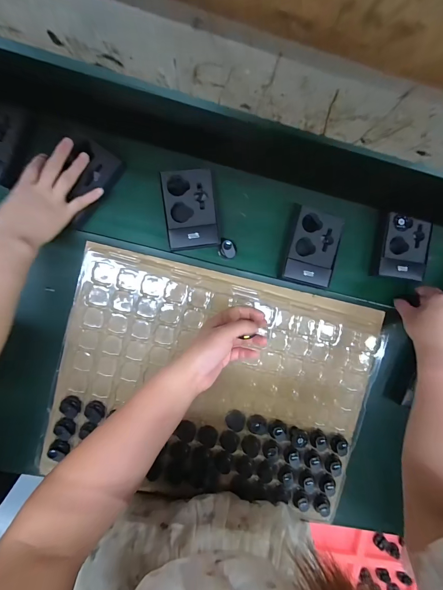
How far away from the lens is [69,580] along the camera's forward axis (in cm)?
24.0

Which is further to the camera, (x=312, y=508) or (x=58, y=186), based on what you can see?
(x=312, y=508)

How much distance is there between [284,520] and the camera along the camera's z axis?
0.400 m

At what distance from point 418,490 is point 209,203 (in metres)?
0.458

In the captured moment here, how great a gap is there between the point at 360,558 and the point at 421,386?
647 millimetres

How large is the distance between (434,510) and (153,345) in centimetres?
40.4

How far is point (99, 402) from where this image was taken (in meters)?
0.476

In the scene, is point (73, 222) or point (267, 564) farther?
point (73, 222)

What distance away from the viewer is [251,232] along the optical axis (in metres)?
0.495

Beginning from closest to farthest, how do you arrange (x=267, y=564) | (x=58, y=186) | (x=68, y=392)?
(x=267, y=564) < (x=58, y=186) < (x=68, y=392)

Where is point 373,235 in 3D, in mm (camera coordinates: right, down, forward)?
(265, -103, 500)

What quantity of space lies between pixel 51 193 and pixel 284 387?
1.524 ft

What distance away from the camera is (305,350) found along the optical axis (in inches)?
19.17

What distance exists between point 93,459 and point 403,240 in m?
0.533

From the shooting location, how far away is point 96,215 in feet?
1.483

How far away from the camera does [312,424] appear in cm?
49.6

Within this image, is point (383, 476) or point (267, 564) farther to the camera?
point (383, 476)

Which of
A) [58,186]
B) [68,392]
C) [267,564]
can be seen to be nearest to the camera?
[267,564]

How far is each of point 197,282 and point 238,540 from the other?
34.4cm

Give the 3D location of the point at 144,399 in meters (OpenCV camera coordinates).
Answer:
(-0.081, 0.110, 0.302)

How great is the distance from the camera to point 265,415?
1.624 ft

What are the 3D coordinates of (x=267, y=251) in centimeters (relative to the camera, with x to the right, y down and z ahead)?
(8.0, -7.5, 49.8)

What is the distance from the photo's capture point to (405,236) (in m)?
0.483
